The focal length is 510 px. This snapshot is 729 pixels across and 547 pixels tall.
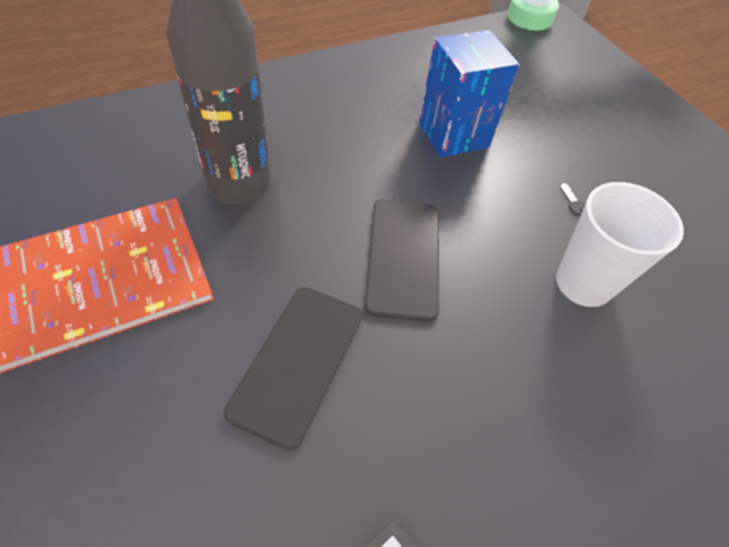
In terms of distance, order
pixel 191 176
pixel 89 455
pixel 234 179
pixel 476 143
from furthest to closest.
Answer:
pixel 476 143 → pixel 191 176 → pixel 234 179 → pixel 89 455

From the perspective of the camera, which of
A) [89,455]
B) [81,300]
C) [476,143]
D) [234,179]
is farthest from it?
[476,143]

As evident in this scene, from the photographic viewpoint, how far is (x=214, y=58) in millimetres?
434

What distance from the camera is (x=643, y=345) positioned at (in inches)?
20.12

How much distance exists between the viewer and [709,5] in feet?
7.263

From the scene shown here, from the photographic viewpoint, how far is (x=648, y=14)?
83.93 inches

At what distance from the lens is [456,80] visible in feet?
1.851

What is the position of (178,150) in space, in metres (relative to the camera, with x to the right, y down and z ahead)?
(-0.229, -0.151, 0.625)

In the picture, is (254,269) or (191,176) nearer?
(254,269)

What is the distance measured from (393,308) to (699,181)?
45.8cm

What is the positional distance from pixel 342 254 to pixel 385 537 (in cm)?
27.9

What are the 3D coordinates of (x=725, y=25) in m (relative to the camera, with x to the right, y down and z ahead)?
(1.506, -1.035, 2.120)

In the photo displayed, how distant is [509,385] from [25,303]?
0.462 metres

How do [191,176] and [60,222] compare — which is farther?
[191,176]

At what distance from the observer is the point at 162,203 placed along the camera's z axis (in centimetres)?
56.0

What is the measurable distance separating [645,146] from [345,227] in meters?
0.436

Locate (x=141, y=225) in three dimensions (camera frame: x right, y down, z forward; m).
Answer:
(-0.237, -0.052, 0.541)

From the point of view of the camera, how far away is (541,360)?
0.494 meters

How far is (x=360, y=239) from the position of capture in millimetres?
564

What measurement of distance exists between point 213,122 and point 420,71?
385 millimetres

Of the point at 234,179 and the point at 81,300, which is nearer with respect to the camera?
the point at 81,300

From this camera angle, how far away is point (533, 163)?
2.150 feet

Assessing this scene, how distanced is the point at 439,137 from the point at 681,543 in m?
0.479
